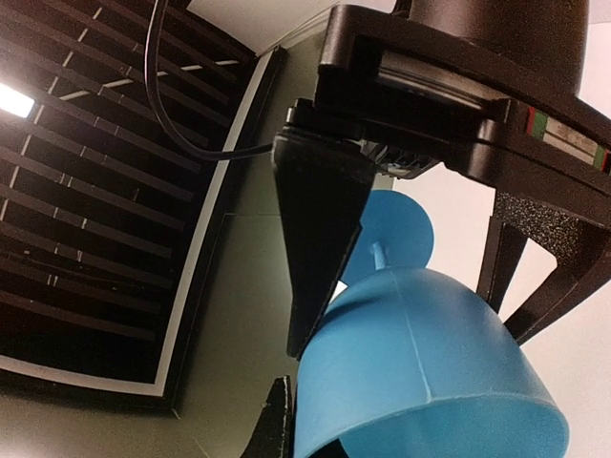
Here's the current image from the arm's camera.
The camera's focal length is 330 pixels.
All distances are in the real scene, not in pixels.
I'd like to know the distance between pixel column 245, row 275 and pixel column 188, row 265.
Around 0.45 m
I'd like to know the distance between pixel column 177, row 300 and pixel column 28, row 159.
Around 0.98 m
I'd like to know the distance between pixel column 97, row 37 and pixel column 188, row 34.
Around 0.51 m
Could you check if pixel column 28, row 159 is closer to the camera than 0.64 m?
No
